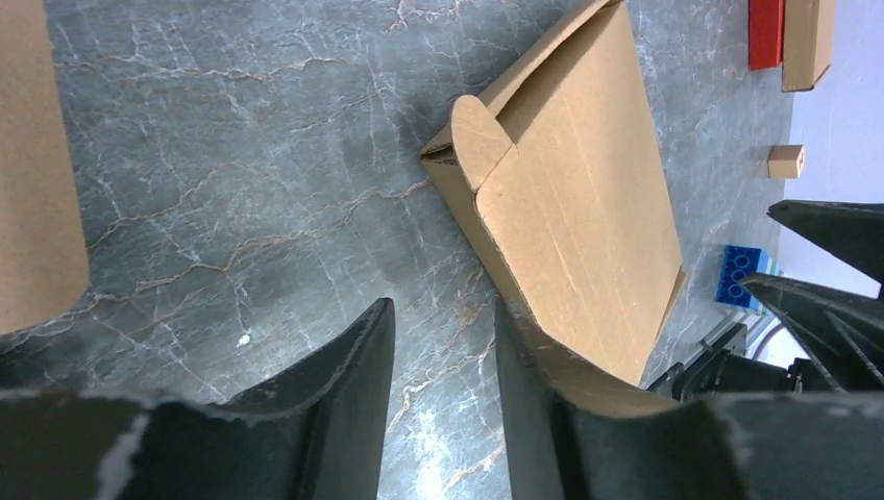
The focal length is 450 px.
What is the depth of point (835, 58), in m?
0.583
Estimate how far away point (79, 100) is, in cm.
11.5
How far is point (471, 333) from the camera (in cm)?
22.8
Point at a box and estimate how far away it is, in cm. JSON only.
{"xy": [541, 158], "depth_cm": 17.4}
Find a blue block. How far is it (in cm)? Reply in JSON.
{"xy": [746, 259], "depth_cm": 47.3}
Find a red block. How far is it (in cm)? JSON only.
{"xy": [771, 59], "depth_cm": 44.2}
